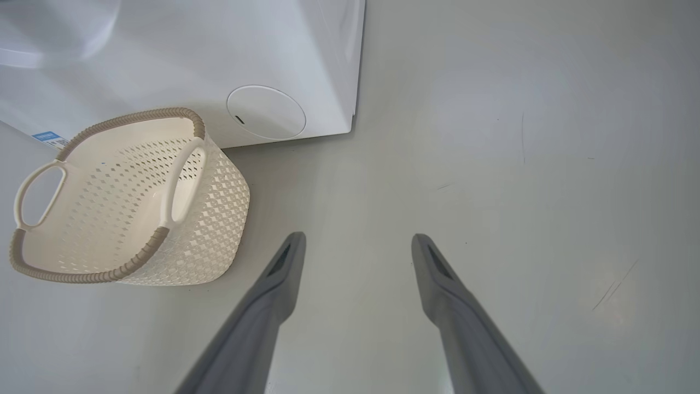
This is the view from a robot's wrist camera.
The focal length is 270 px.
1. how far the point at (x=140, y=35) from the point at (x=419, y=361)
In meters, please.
It's about 0.452 m.
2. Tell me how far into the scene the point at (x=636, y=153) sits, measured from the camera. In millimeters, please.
The point at (x=636, y=153) sits about 297 mm away.
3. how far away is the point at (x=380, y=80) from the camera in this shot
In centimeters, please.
46.2 cm, roughly.
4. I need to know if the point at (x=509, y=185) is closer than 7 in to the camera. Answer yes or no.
No
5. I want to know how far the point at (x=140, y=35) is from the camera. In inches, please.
Roughly 10.9 in.
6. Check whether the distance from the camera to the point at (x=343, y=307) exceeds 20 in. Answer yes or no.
No
